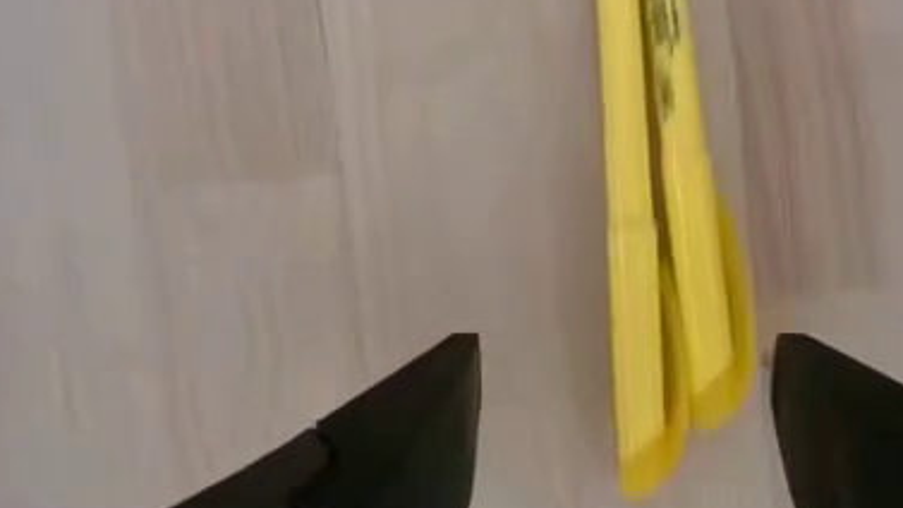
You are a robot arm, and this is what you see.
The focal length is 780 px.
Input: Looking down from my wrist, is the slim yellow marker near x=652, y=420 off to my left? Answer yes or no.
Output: No
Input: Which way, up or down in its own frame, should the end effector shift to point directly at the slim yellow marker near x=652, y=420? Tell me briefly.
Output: Shift down.
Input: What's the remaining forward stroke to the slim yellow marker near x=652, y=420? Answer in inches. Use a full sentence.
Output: The approach-axis offset between the TCP and the slim yellow marker near x=652, y=420 is 2.2 in.
